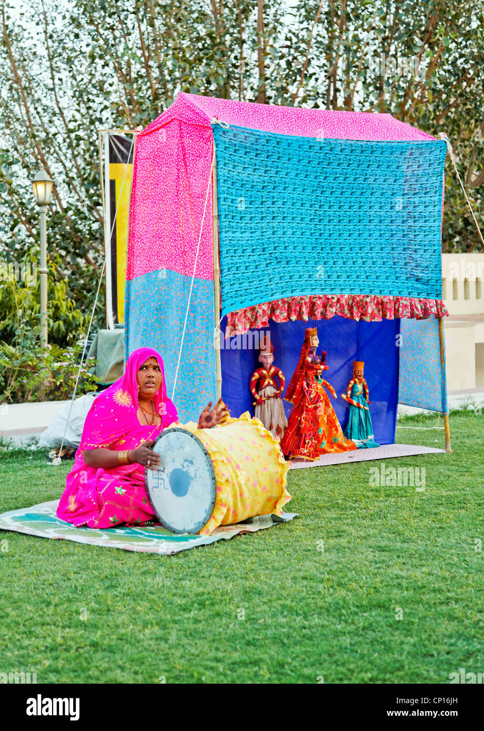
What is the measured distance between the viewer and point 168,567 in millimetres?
4332

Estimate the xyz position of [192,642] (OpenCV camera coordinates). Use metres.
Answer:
(-0.19, 1.08, 3.29)

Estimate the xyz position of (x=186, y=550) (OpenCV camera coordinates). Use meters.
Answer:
(-0.31, 1.02, 4.63)

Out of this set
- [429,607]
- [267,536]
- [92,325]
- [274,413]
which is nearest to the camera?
[429,607]

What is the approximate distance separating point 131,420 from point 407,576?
2.14 m

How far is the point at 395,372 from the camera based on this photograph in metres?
8.70

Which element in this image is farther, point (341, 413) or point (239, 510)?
point (341, 413)

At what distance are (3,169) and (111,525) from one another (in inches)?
367

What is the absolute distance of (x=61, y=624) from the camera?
3.53 metres

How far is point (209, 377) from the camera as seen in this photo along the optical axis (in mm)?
6207

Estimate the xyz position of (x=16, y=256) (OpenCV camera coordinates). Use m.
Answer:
(-3.55, -1.71, 13.21)

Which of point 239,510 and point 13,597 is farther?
point 239,510

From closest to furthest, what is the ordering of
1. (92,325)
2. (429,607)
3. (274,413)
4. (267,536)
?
(429,607) < (267,536) < (274,413) < (92,325)

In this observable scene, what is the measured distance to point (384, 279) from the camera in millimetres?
7387

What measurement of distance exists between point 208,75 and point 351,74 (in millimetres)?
2385

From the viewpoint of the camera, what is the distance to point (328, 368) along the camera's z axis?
8422 mm

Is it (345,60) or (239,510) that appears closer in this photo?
(239,510)

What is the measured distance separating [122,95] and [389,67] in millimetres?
4363

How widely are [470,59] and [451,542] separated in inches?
465

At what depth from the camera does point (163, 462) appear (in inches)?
198

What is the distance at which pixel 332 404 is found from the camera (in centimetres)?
848

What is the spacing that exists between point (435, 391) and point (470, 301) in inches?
345

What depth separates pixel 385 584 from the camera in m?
3.94
